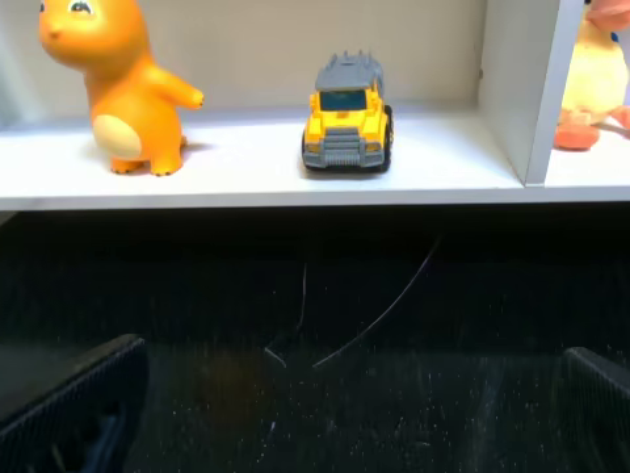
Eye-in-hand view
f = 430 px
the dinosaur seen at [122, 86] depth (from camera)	31 cm
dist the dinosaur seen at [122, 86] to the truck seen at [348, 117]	16 cm
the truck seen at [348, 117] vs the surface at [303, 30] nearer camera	The truck seen at [348, 117]
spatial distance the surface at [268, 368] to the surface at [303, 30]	32 cm
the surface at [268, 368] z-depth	29 cm
